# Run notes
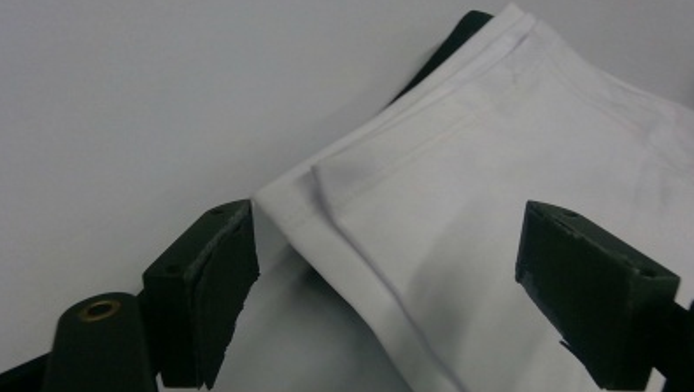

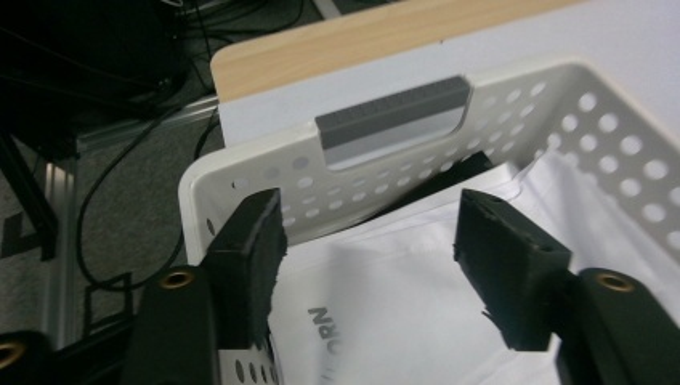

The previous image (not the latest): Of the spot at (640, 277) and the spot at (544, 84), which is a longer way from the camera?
The spot at (544, 84)
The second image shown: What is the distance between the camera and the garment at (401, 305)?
7.4 inches
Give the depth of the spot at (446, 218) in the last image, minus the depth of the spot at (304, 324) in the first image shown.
3.4 inches
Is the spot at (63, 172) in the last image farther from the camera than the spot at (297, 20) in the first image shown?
Yep
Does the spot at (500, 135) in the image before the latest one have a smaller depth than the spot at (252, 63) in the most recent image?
Yep
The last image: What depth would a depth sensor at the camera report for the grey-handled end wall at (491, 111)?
7.4 inches
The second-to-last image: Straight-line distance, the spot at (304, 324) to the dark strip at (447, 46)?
5.7 inches
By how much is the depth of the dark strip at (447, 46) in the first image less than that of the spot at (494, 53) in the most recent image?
4.8 inches
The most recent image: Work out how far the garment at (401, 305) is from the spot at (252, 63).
10.8 inches
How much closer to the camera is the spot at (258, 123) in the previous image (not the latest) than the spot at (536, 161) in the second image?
1.7 inches
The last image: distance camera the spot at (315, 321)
7.1 inches
